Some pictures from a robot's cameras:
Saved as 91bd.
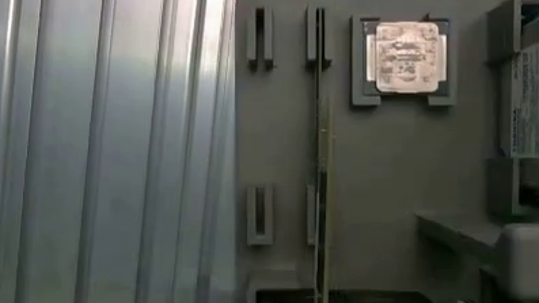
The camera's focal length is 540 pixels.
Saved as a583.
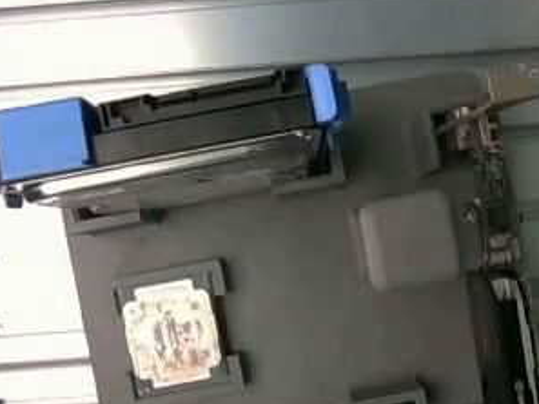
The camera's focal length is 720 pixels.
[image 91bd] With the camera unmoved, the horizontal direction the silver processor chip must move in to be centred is left.
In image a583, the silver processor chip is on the left.
